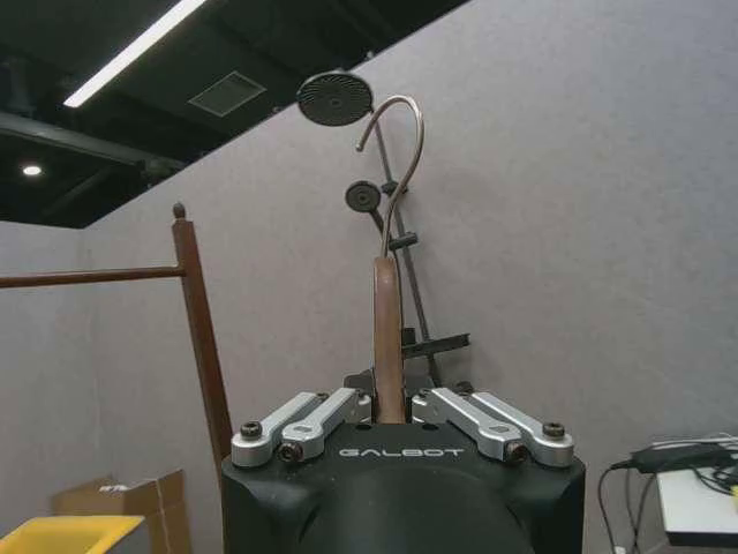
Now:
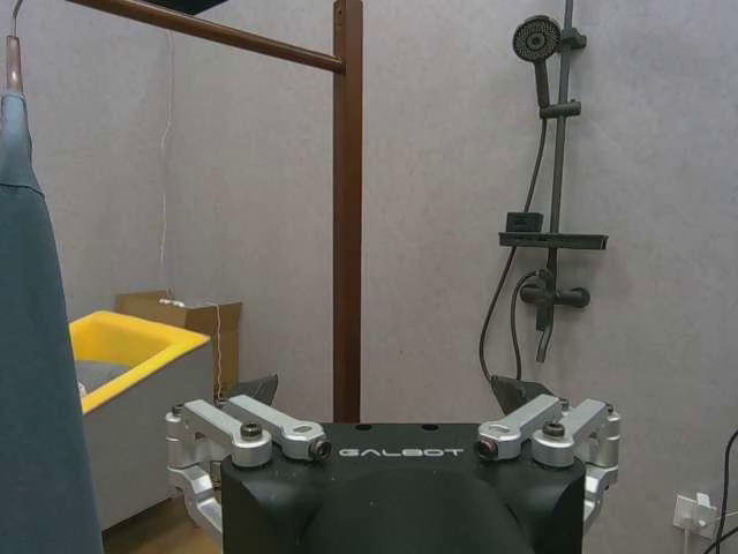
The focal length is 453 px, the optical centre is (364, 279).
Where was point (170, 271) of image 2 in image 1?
[109, 454]
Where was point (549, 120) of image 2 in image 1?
[397, 250]
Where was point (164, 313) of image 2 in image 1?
[100, 503]
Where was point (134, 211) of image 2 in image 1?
[64, 403]
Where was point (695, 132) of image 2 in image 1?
[503, 238]
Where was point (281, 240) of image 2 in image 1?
hidden
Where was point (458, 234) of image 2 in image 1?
[356, 358]
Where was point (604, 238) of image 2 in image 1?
[466, 335]
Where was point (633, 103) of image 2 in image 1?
[454, 225]
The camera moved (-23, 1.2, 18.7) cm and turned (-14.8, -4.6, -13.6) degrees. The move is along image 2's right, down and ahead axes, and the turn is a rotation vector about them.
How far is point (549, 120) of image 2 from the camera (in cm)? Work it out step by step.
In image 1: (397, 250)
Lens distortion: small
With the camera's turn undone = (397, 250) rotated by (14.8, 4.6, 13.6) degrees = (457, 142)
Disparity in x = 457 - 549 = -92 px
Pixels from centre = 457 - 364 = 93 px
Depth = (focal length * move right - pixels from centre * move ahead) / disparity = (453 * (-23) - 93 * 18.7) / (-92) = (-10419 - 1739.1) / (-92) = -12158.1 / (-92) = 132.2 cm
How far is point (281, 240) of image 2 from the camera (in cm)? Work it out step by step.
In image 1: hidden, so can't triangulate
Estimated depth ≈ 200.2 cm
